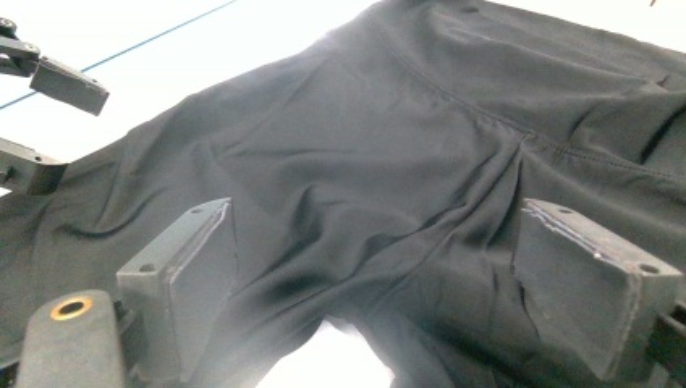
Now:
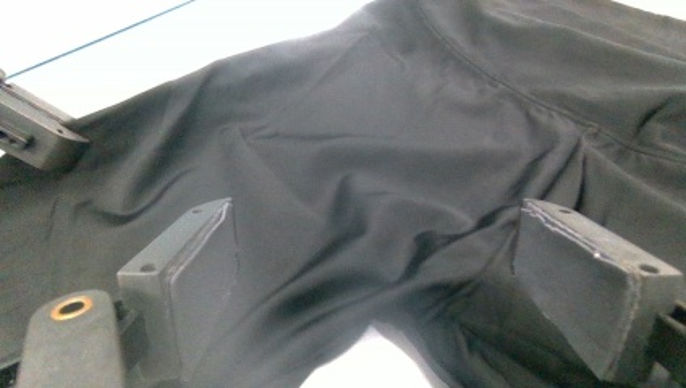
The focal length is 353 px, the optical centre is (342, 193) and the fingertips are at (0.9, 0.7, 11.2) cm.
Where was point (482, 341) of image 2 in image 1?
[421, 328]
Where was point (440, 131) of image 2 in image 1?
[395, 143]
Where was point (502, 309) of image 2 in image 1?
[433, 298]
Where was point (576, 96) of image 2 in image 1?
[517, 106]
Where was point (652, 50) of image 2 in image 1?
[584, 62]
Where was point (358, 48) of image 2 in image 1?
[322, 70]
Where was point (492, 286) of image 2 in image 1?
[426, 279]
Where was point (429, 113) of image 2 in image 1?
[386, 127]
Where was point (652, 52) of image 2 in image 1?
[584, 64]
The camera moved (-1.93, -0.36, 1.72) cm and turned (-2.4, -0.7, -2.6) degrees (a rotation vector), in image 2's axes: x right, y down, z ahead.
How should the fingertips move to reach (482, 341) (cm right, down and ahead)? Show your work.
Same point in image 1: (421, 328)
Lens distortion: small
Without the rotation = (421, 328) rotated by (2.4, 0.7, 2.6) degrees = (419, 315)
Disparity in x = 419 - 482 = -63 px
Pixels from centre = 419 - 342 = 77 px
Depth = (focal length × move right - pixels from centre × move ahead) / disparity = (353 × (-1.93) - 77 × 1.72) / (-63) = (-681.29 - 132.44) / (-63) = -813.73 / (-63) = 12.9 cm
Right of the camera = (x - centre x) × depth / focal length = (482 - 342) × 12.9 / 353 = 5.1 cm
Down from the camera = (y - centre y) × depth / focal length = (341 - 193) × 12.9 / 353 = 5.4 cm
Offset = (right, down, depth) - fingertips = (5.1, 5.4, 12.9) - (0.9, 0.7, 11.2) = (4.2, 4.7, 1.7) cm
Would closing now pinch that exact spot? no
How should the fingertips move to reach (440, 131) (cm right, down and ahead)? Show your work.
Same point in image 1: (395, 143)
Lens distortion: small
Without the rotation = (395, 143) rotated by (2.4, 0.7, 2.6) degrees = (402, 130)
Disparity in x = 402 - 440 = -38 px
Pixels from centre = 402 - 342 = 60 px
Depth = (focal length × move right - pixels from centre × move ahead) / disparity = (353 × (-1.93) - 60 × 1.72) / (-38) = (-681.29 - 103.2) / (-38) = -784.49 / (-38) = 20.6 cm
Right of the camera = (x - centre x) × depth / focal length = (440 - 342) × 20.6 / 353 = 5.7 cm
Down from the camera = (y - centre y) × depth / focal length = (131 - 193) × 20.6 / 353 = -3.6 cm
Offset = (right, down, depth) - fingertips = (5.7, -3.6, 20.6) - (0.9, 0.7, 11.2) = (4.8, -4.3, 9.4) cm
Would closing now pinch that exact spot? no
